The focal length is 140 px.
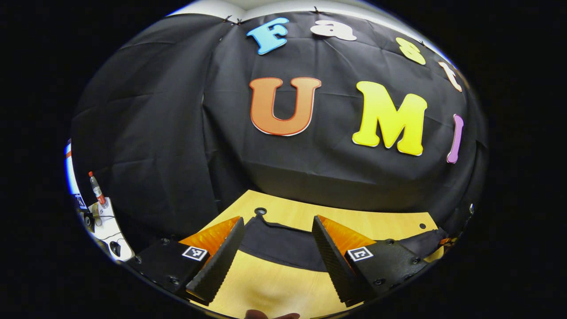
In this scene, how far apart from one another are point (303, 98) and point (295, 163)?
29.9cm

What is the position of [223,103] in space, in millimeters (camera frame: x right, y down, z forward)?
(-287, -327, 587)

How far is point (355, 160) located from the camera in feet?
1.604

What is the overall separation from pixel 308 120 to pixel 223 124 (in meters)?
0.397

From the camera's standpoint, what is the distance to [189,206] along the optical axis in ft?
2.114

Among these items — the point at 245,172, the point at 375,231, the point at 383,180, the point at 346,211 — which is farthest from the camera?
the point at 245,172

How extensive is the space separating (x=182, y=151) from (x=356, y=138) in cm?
78.0

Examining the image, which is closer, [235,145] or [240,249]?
[240,249]

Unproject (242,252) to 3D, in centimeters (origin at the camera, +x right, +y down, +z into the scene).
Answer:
(-11.7, 29.8, 32.2)

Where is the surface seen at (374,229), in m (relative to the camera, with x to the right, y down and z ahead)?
(0.371, 0.308, 0.429)

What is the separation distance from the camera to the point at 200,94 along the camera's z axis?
0.568 m

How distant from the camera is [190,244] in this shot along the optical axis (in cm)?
7.2

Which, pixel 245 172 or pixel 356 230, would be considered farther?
pixel 245 172

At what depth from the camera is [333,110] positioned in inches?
18.55

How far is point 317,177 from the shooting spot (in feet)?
1.822

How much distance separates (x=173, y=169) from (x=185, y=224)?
0.402 m

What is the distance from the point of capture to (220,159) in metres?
0.713

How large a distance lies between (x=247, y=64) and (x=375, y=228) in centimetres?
103.5

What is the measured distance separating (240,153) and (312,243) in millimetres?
526

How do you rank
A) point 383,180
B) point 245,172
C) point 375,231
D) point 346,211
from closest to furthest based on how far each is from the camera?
point 375,231
point 383,180
point 346,211
point 245,172

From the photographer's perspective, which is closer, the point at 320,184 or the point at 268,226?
the point at 268,226

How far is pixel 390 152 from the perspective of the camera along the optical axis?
43.5 centimetres

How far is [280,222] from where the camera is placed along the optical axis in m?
0.484
